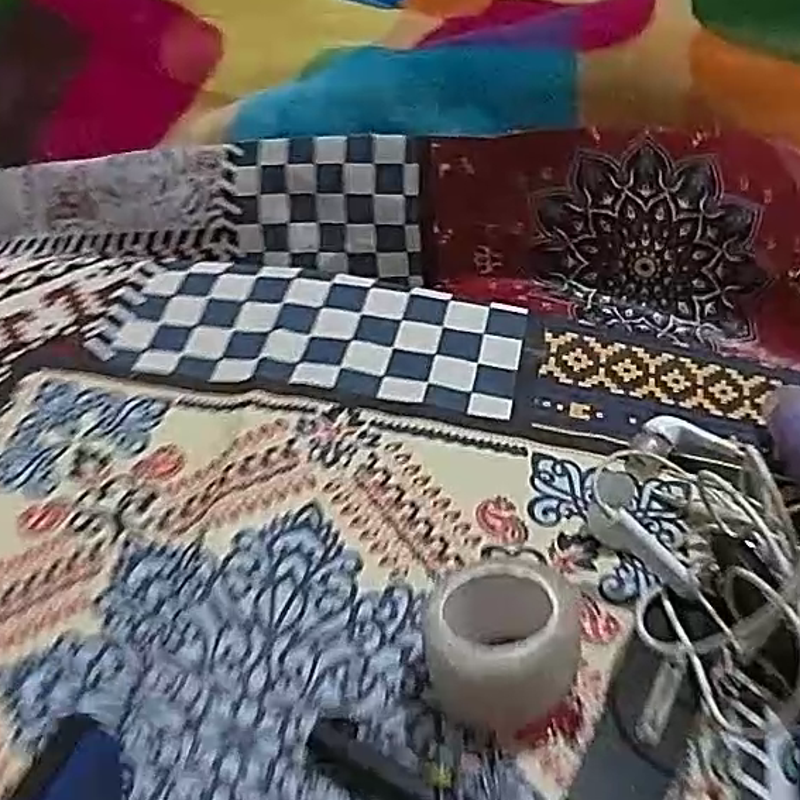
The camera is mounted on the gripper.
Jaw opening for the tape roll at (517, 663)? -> 0.036 metres
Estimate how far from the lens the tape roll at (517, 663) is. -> 0.191 metres
